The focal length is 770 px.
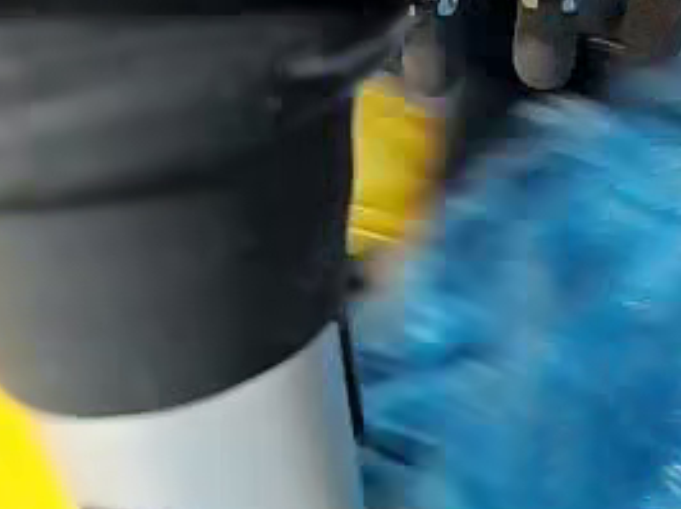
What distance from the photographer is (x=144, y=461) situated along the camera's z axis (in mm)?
68

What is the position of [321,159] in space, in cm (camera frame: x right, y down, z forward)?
(-0.1, -0.7, 6.0)

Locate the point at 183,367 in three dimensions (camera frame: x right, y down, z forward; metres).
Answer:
(-0.011, 0.008, 0.064)

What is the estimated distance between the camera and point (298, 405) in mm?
70

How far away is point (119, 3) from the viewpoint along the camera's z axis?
5.1 cm

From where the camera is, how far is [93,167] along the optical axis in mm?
53

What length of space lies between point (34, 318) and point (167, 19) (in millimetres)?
24

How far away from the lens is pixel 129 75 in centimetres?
5.1

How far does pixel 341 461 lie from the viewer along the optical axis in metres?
0.077

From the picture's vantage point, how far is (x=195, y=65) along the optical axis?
0.171 feet

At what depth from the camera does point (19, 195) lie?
0.055 m

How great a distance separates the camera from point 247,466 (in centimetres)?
7.0

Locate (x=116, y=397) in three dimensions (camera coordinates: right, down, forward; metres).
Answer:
(-0.016, 0.010, 0.065)

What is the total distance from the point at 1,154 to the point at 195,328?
1.8 centimetres
